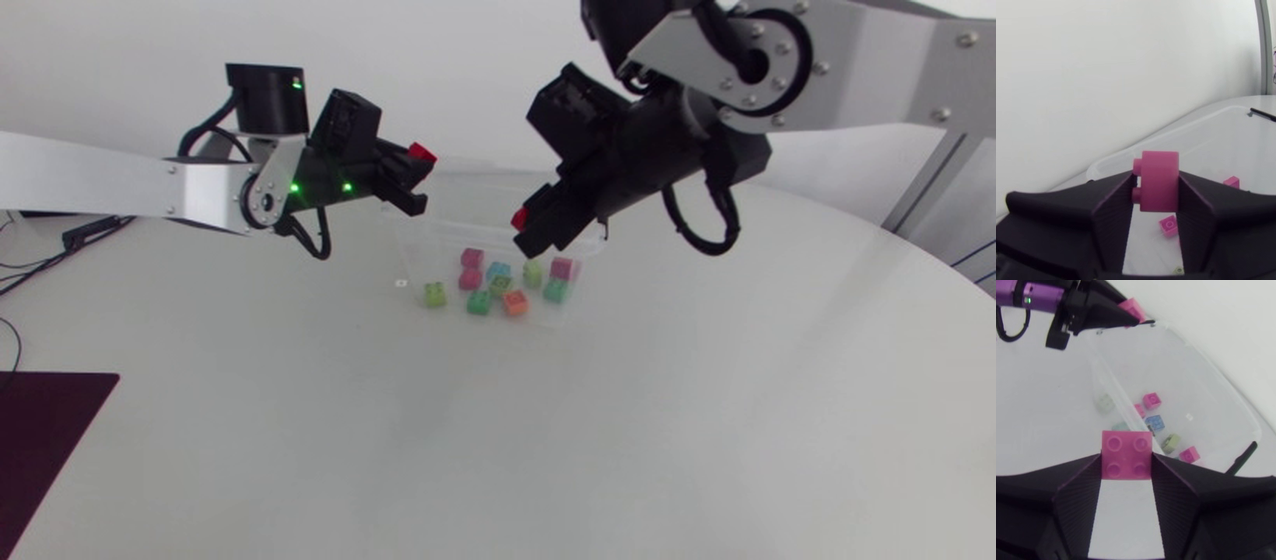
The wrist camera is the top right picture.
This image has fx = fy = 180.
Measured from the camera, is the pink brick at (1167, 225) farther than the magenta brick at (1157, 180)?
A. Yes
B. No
A. Yes
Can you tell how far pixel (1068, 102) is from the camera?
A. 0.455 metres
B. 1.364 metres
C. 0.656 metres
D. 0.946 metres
A. 0.455 metres
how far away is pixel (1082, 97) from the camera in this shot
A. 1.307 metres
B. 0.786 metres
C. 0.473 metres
C. 0.473 metres
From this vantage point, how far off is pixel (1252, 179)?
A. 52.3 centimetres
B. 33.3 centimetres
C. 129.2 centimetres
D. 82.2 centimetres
B. 33.3 centimetres
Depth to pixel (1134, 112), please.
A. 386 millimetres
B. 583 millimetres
B. 583 millimetres
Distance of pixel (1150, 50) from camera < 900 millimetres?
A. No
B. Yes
B. Yes
